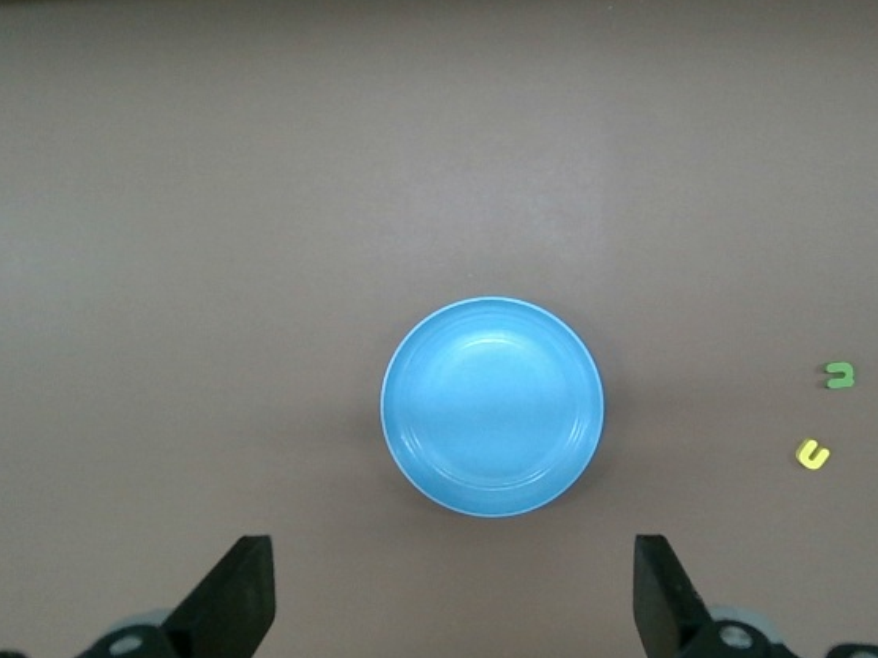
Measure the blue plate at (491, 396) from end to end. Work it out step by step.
True size ~ 19.7 cm
Endpoints: (381, 407), (602, 407)
Size in pixels = 602 - 381 = 221 px
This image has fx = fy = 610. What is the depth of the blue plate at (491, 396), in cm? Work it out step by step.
Depth = focal length * true size / size in pixels = 610 * 19.7 / 221 = 54.4 cm
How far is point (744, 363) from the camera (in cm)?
56.1
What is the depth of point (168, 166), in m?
0.563
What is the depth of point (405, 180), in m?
0.559
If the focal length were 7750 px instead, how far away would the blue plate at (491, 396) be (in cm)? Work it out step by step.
Depth = focal length * true size / size in pixels = 7750 * 19.7 / 221 = 690.8 cm
